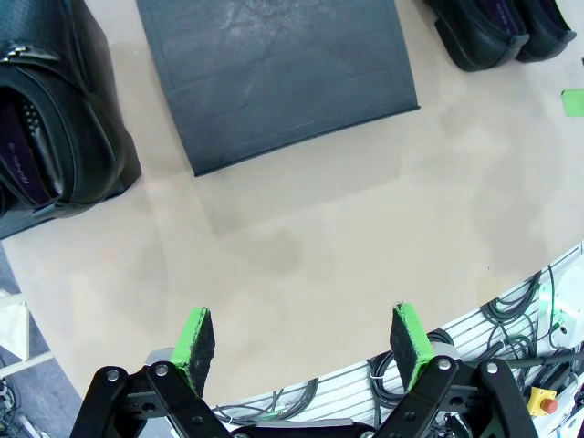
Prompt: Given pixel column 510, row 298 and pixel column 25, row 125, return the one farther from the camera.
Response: Pixel column 510, row 298.

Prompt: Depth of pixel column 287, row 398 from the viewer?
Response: Approx. 53.6 centimetres.

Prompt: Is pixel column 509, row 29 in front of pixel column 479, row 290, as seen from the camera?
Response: Yes.

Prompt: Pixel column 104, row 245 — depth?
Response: Approx. 32.8 centimetres.

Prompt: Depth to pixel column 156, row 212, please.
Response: Approx. 32.9 centimetres.

